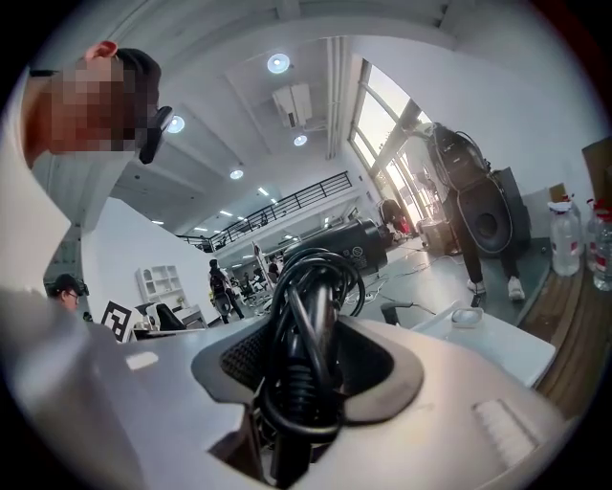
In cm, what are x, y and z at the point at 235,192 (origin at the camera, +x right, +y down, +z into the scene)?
(-347.6, -256.4, 656.0)

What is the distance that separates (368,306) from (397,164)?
3786 millimetres

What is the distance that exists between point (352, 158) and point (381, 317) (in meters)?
5.833

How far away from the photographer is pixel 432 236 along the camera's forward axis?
209.1cm

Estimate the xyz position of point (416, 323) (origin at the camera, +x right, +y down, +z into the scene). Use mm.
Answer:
(910, 655, 924)

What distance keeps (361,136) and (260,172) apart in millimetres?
4602

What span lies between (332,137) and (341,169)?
1.644m

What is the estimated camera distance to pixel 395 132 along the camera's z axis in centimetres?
262.6

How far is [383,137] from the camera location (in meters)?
3.182

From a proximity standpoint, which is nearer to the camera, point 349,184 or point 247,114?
point 247,114

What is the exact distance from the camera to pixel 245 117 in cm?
386.2

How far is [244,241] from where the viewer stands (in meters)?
6.331

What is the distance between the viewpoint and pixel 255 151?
214.77 inches

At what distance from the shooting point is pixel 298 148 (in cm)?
587.8

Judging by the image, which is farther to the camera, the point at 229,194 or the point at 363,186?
the point at 229,194

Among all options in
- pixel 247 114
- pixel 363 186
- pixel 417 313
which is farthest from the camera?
pixel 363 186

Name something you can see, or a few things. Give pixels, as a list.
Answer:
- barrel (344, 248)

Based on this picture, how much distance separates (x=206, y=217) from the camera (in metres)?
7.028
